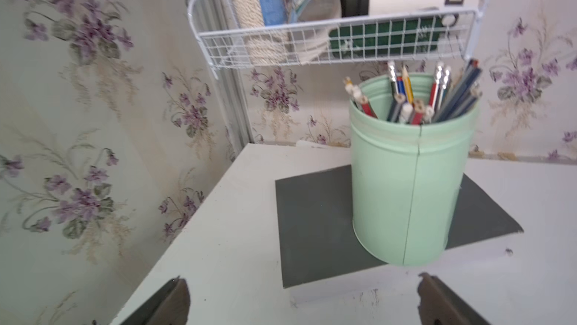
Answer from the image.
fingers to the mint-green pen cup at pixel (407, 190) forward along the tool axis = 11 cm
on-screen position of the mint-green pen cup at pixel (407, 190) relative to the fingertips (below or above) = Above
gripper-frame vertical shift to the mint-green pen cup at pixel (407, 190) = Down: 3 cm
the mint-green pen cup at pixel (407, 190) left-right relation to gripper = Right
